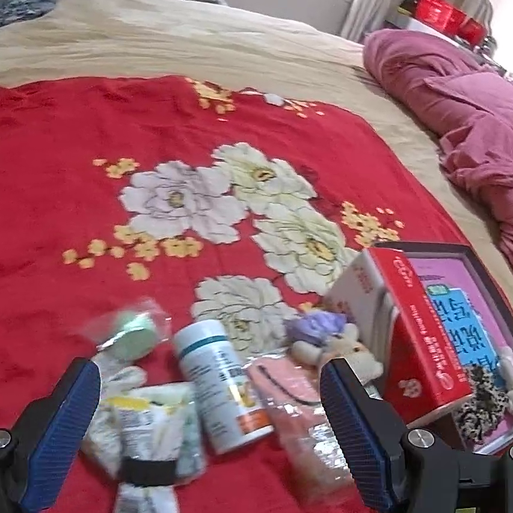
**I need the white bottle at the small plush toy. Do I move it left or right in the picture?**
right

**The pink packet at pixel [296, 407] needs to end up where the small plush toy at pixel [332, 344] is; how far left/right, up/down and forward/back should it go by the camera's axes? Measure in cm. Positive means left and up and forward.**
(-3.6, 4.8, 2.2)

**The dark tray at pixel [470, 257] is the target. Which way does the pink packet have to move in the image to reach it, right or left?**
right

